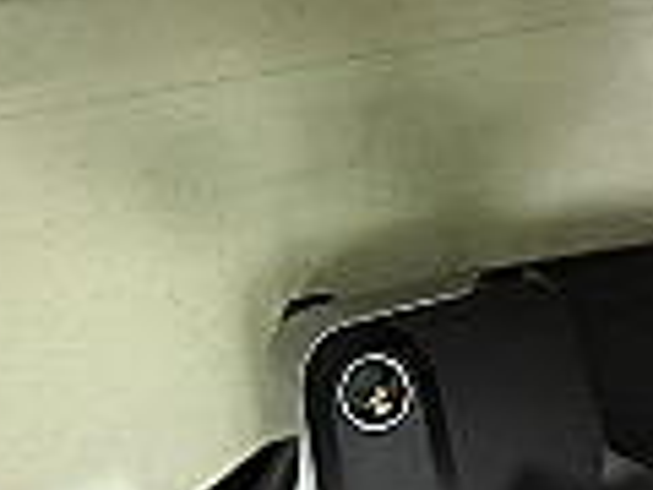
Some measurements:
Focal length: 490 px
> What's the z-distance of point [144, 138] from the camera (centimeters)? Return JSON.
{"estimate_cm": 69.9}
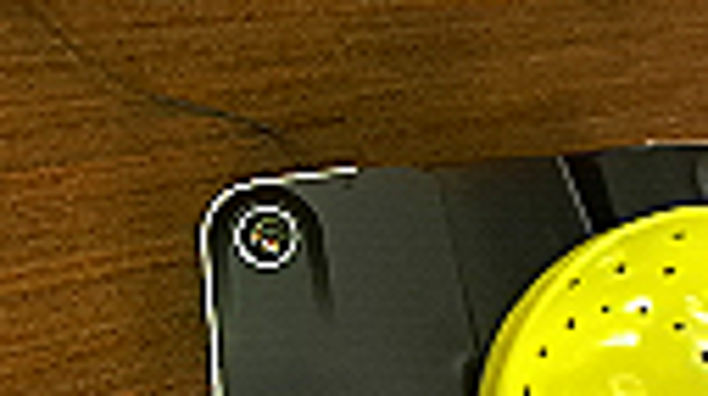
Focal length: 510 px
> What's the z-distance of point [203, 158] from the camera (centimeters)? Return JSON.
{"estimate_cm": 76.0}
